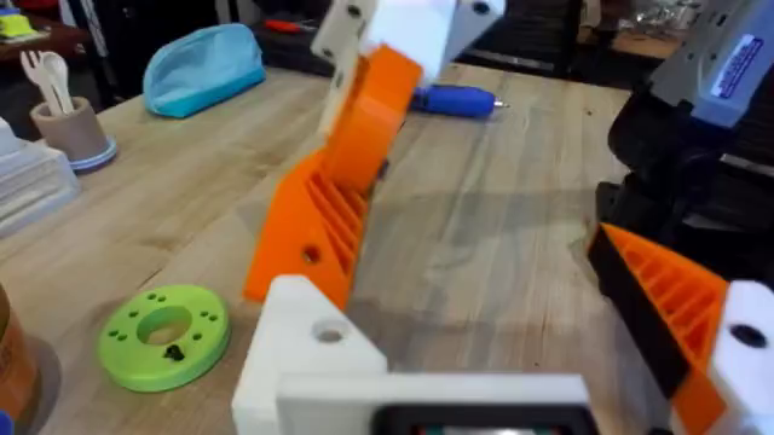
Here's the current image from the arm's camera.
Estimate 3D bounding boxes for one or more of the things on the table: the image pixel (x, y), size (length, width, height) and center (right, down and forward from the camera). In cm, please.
- green plastic ring: [125, 352]; [8.6, 8.4, 2.3]; [-16.3, 9.0, 32.6] cm

